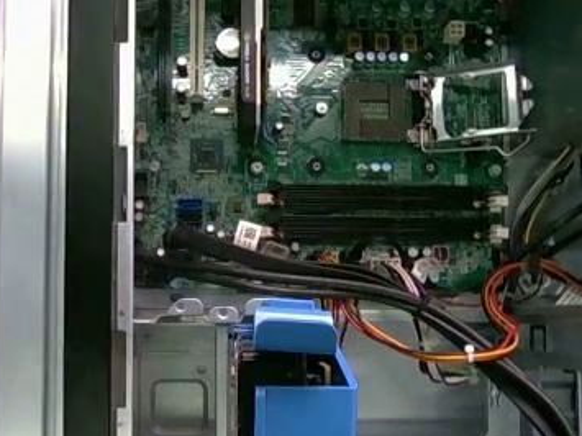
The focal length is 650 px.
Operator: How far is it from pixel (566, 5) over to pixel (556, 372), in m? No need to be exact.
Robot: Somewhere around 0.21 metres.
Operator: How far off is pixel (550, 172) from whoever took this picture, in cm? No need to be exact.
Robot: Depth: 44 centimetres.
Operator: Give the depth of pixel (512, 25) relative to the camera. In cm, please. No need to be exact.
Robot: I'd say 46 centimetres.
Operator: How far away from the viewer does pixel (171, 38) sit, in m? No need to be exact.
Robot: 0.43 metres or so.
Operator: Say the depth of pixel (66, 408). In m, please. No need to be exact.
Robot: Its depth is about 0.24 metres.
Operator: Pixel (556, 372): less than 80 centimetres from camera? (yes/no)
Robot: Yes.
